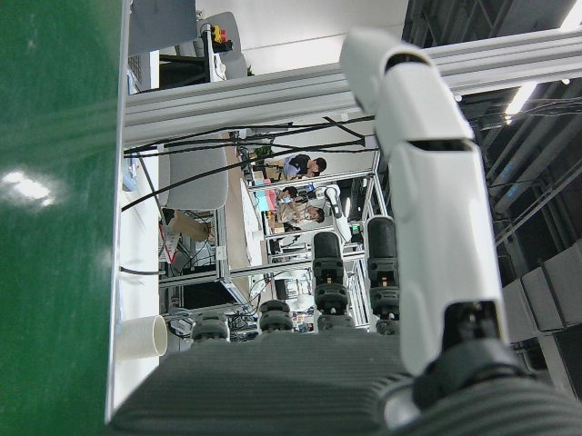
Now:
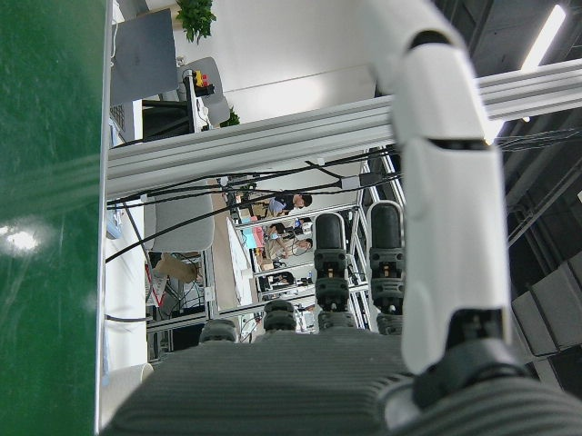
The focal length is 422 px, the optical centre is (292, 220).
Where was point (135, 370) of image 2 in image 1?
[147, 321]
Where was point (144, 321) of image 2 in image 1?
[156, 274]
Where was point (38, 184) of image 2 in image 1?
[49, 119]
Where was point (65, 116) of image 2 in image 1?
[78, 51]
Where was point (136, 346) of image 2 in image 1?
[148, 299]
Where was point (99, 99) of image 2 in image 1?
[114, 38]
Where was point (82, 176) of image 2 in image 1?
[95, 116]
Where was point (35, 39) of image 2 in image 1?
out of view
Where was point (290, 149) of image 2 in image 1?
[309, 103]
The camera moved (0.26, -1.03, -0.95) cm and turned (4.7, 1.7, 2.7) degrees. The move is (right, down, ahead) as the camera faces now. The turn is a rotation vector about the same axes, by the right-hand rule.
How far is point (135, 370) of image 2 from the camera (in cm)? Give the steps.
Same point in image 1: (147, 321)
Lens distortion: small
Corrected for the turn = (147, 321) rotated by (-4.7, -1.7, -2.7) degrees = (135, 367)
Disparity in y = 367 − 370 = -3 px, too small to triangulate
Depth ≈ 87.8 cm
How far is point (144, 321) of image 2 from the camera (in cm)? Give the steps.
Same point in image 1: (156, 274)
Lens distortion: small
Corrected for the turn = (156, 274) rotated by (-4.7, -1.7, -2.7) degrees = (144, 317)
Disparity in y = 317 − 321 = -4 px, too small to triangulate
Depth ≈ 110.6 cm
